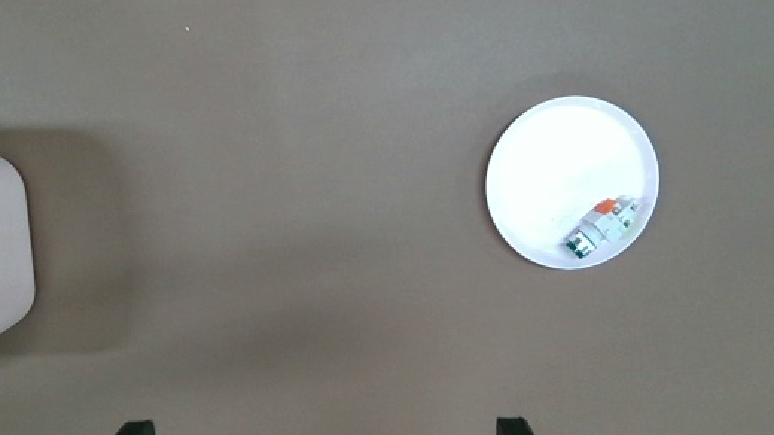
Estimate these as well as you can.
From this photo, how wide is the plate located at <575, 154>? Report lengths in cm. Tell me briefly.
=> The width of the plate located at <575, 154> is 18.6cm.
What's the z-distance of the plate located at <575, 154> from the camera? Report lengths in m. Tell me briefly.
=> The z-distance from the camera to the plate located at <575, 154> is 0.624m.
